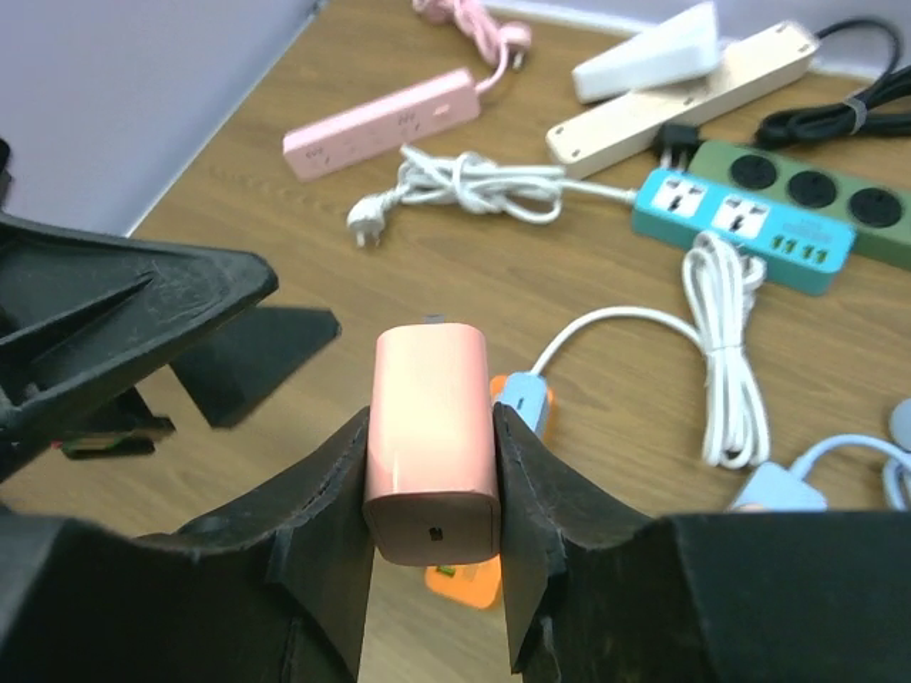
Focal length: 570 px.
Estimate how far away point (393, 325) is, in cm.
49.4
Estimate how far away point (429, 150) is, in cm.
57.2
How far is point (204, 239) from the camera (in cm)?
58.6
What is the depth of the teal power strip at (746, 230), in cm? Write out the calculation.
True size ≈ 15.8 cm
Opposite edges: (637, 194), (844, 263)
Size in pixels = sqrt((844 - 637)^2 + (263 - 194)^2) = 218 px
Depth = focal length * true size / size in pixels = 570 * 15.8 / 218 = 41.3 cm
